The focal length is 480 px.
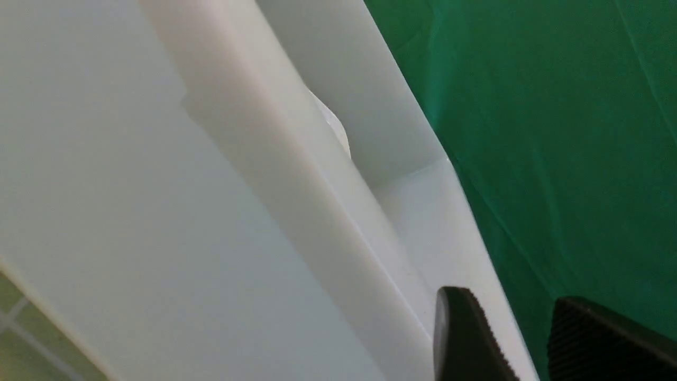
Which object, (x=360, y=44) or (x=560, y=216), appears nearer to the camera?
(x=360, y=44)

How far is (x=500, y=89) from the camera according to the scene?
617mm

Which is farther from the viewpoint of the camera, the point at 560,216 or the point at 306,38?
the point at 560,216

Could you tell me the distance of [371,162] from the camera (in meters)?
0.58

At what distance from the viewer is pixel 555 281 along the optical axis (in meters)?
0.74

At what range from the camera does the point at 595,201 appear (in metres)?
0.67

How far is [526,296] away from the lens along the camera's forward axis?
0.77 metres

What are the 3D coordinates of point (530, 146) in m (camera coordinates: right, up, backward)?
(0.256, 0.068, -0.648)

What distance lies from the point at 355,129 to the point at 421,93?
0.375 ft

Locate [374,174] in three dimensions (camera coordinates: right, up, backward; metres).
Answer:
(0.042, 0.027, -0.589)

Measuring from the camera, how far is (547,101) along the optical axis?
0.62 meters

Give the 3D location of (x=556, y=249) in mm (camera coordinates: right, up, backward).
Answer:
(321, -79, -714)

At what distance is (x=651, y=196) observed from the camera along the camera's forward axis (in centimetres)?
65.8

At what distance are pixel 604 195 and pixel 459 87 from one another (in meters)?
0.26

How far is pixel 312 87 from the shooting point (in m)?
0.55

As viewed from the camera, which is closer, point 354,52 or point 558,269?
point 354,52

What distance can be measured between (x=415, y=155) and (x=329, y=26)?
182 millimetres

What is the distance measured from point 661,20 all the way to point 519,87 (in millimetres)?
182

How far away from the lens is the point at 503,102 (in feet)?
2.05

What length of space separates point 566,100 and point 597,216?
7.04 inches

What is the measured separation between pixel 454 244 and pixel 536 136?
29.1cm
